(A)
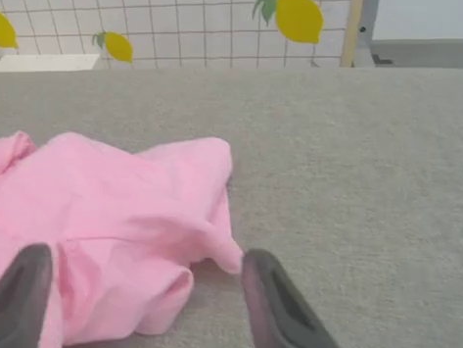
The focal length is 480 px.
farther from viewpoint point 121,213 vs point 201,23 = point 201,23
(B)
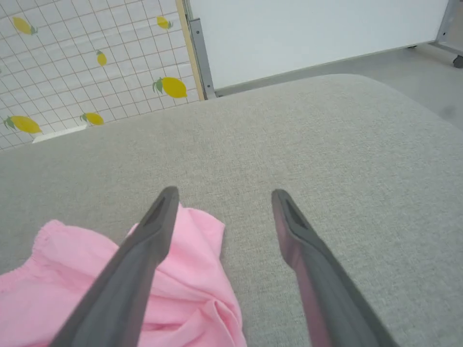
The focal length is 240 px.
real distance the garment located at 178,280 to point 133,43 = 74.4 cm
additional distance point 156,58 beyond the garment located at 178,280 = 56.0 cm
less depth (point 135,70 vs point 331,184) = point 331,184
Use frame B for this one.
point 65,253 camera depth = 17.4 cm
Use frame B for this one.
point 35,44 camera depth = 63.1 cm
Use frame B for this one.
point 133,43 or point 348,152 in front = point 348,152
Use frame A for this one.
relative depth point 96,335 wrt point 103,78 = -21.1 cm
